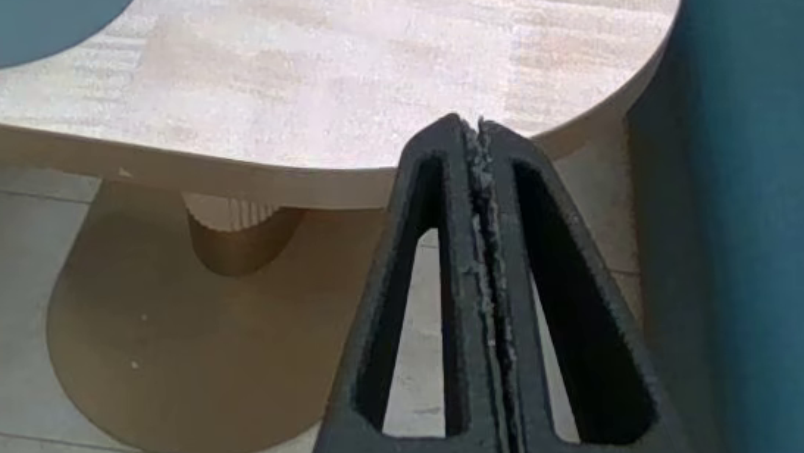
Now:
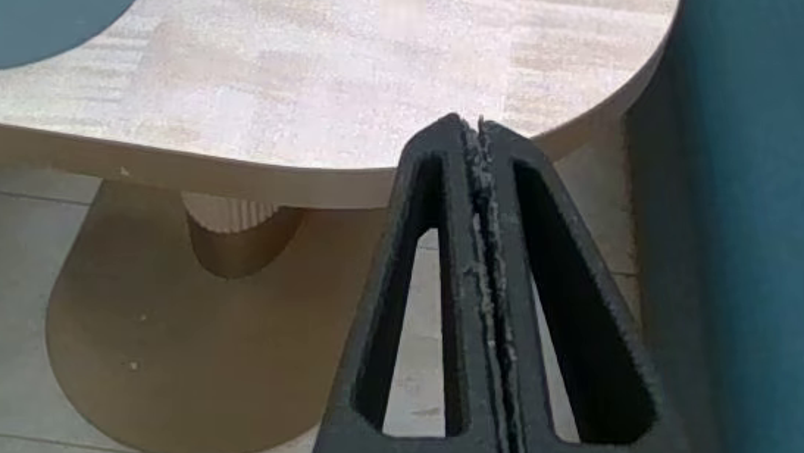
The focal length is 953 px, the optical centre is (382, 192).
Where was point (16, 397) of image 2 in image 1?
[17, 396]
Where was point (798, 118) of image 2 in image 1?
[800, 116]
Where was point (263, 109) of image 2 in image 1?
[262, 109]
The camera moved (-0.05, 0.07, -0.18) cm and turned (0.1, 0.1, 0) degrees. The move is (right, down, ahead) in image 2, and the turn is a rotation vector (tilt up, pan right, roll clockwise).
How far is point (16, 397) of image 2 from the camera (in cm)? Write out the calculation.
Same point in image 1: (17, 396)
Lens distortion: small
With the camera's turn undone = (17, 396) rotated by (-0.1, -0.1, 0) degrees = (15, 398)
Shift in x = 15 - 16 = -1 px, too small to triangulate
Depth by eye: about 103.2 cm
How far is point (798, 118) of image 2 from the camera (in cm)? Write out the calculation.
Same point in image 1: (800, 116)
Lens distortion: small
With the camera's turn undone = (800, 116) rotated by (-0.1, -0.1, 0) degrees = (798, 118)
Shift in x = 798 - 798 = 0 px, too small to triangulate
Depth by eye: about 77.2 cm
